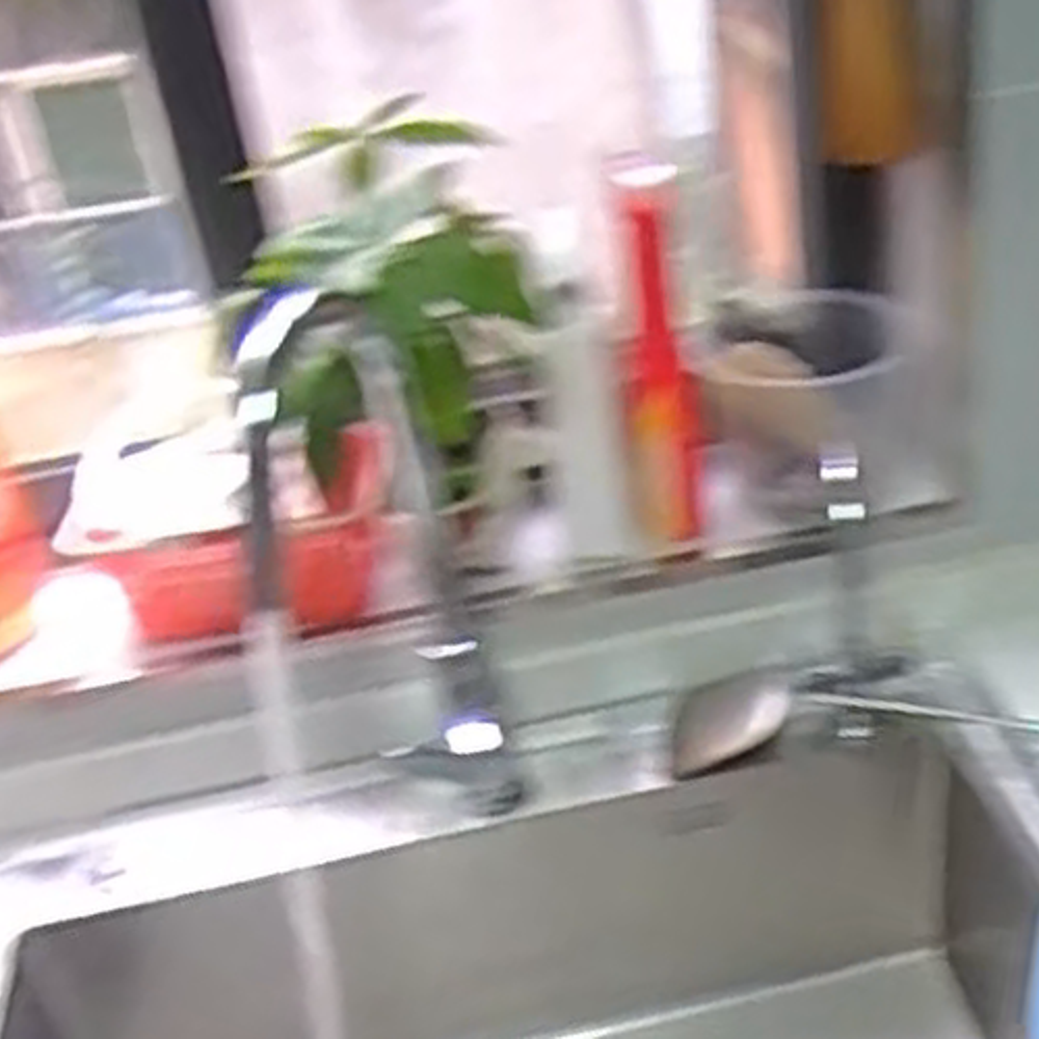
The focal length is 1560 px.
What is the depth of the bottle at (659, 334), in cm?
111.3
